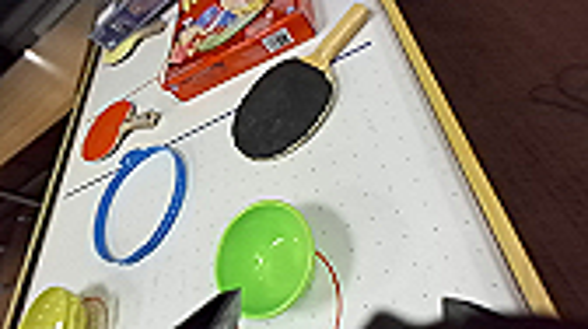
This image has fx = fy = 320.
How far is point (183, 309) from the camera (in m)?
0.376
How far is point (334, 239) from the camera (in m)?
0.319
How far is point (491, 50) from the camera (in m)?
1.095
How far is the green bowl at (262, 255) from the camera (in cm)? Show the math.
True size ≈ 9.9 cm
Edge pixels: (231, 224), (300, 293)
Size in pixels = √((300 - 231)² + (293 - 224)²) = 98 px
Distance from the camera = focal length × true size / size in pixels = 320 × 9.9 / 98 = 32.3 cm
